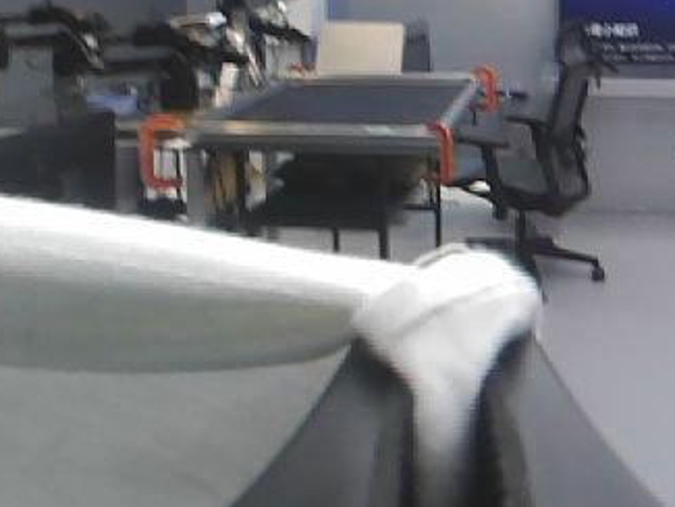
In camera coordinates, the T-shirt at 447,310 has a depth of 11.1 cm.
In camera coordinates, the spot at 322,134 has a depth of 232.4 cm.
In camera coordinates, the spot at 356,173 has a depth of 250.6 cm.
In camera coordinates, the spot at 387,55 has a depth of 332.5 cm.
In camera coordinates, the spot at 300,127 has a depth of 234.9 cm.
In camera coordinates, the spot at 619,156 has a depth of 372.2 cm.
